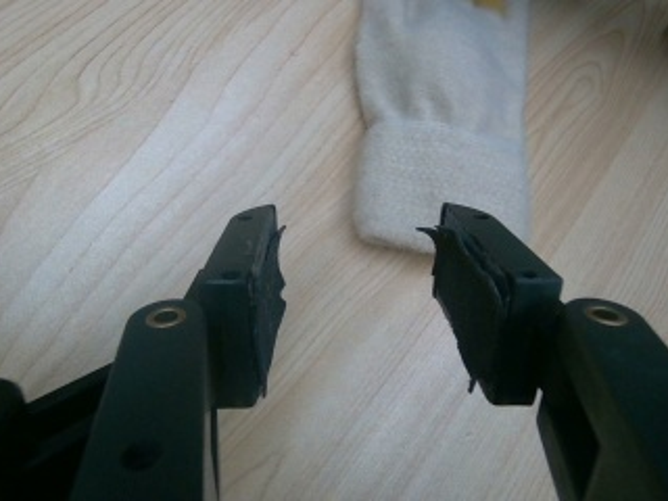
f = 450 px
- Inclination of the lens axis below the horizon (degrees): 66°
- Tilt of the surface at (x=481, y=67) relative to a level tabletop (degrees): 18°
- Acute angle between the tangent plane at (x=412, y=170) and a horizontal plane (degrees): 10°
